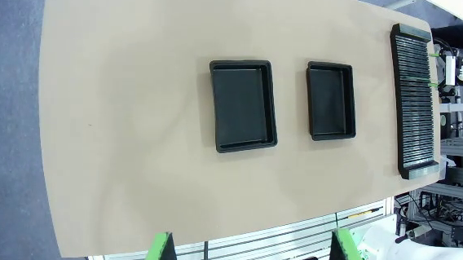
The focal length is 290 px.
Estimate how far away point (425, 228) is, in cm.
200.1
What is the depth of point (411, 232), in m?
2.030
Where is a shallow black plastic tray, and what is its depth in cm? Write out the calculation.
Position in the image: (242, 82)
Edge pixels: (240, 60), (246, 149)
Size in pixels = sqrt((246 - 240)^2 + (149 - 60)^2) = 89 px
Actual size ≈ 18.9 cm
Distance = focal length * actual size / size in pixels = 290 * 18.9 / 89 = 61.6 cm
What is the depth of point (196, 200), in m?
0.613
